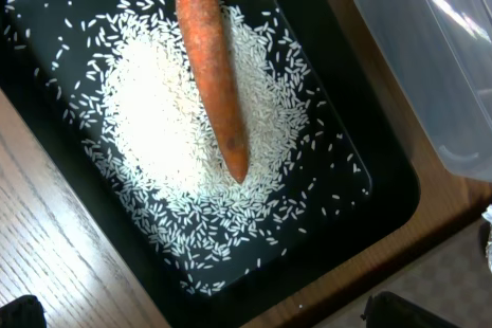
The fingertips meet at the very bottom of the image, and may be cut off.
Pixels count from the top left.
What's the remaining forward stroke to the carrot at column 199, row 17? 15.8 cm
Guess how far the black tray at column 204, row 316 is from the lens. 25.1 cm
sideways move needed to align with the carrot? 0.2 cm to the left
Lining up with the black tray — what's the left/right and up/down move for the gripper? 0.1 cm to the right / 12.1 cm down
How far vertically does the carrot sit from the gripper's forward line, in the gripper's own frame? 7.5 cm up
